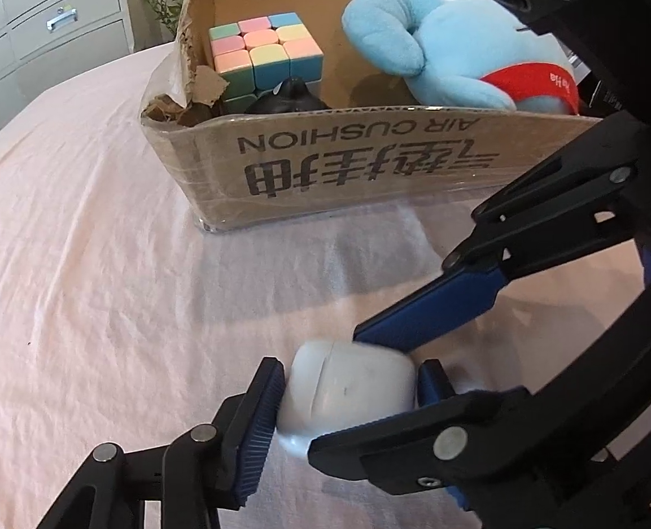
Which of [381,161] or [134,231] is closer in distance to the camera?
[381,161]

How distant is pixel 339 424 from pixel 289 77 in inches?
6.12

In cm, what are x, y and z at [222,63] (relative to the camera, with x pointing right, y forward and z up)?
(-5.2, 14.7, 10.0)

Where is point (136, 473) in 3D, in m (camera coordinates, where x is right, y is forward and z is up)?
(-0.048, 0.066, -0.051)

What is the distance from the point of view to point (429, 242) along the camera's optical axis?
16.9 centimetres

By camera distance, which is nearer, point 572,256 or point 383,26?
point 572,256

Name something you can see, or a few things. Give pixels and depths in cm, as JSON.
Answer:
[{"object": "blue plush toy", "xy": [458, 49], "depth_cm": 14.6}]

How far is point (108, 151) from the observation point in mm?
261

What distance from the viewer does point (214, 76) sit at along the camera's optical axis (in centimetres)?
13.7

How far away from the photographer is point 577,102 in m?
0.141

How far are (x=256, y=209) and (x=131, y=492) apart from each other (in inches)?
5.06

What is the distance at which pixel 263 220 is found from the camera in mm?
176

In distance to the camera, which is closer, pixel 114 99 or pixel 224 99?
pixel 224 99

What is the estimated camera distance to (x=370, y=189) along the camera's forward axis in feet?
0.551

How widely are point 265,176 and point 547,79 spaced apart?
0.150 metres

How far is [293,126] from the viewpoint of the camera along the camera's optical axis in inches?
4.34

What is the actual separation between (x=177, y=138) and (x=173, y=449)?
0.093 m

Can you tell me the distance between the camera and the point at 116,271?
165 mm
